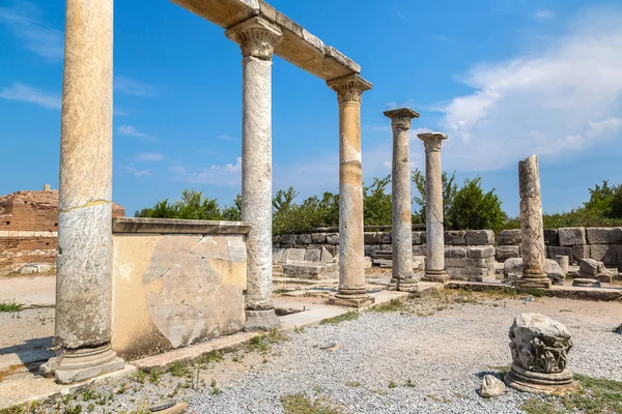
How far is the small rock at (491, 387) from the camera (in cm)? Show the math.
Endpoints: (478, 389), (505, 388)
Physical size: about 24.3 cm
Size in the image = sqrt((505 - 478)^2 + (389 - 388)^2) = 27 px
Focal length: about 430 px
Depth = focal length * physical size / size in the image = 430 * 24.3 / 27 = 387.0 cm
